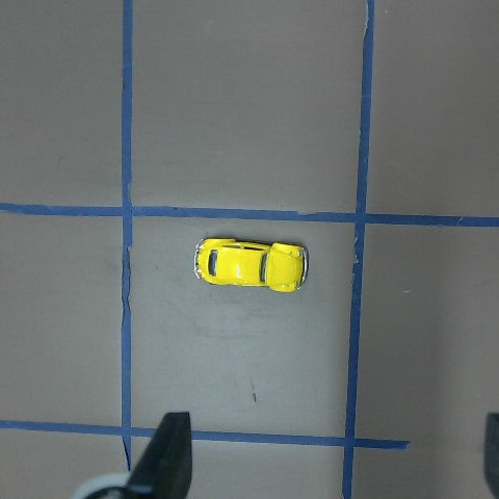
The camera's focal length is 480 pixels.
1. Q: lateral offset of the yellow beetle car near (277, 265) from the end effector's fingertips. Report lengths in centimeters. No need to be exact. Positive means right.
-3
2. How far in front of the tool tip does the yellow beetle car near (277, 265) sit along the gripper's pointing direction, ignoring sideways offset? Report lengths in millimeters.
311
